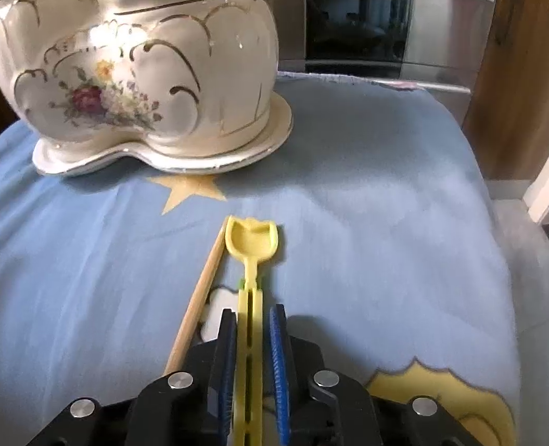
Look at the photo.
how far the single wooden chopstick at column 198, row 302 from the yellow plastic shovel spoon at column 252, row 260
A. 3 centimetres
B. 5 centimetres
A
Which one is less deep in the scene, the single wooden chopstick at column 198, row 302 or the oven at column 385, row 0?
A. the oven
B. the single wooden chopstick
B
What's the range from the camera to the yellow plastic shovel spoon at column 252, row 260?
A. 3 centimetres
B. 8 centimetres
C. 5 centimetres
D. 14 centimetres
D
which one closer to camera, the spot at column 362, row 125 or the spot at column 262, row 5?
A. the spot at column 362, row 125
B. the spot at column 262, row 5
B
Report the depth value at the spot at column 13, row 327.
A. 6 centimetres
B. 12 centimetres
B
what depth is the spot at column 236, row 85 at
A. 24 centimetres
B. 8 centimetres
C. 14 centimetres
C
